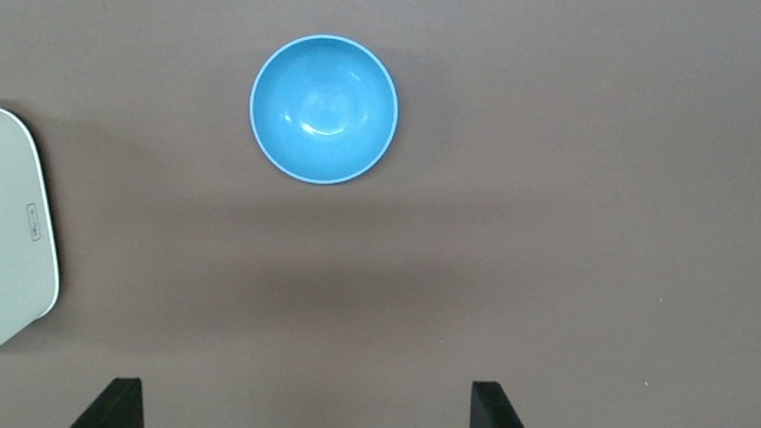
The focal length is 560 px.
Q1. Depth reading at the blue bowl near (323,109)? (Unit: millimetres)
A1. The distance between the lens and the blue bowl near (323,109) is 545 mm.

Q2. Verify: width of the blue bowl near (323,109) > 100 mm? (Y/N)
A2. Y

